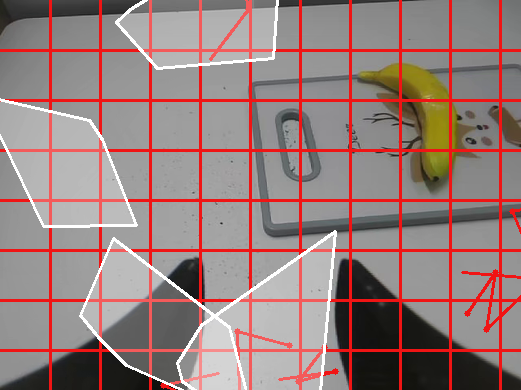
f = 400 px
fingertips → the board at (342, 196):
29.3 cm
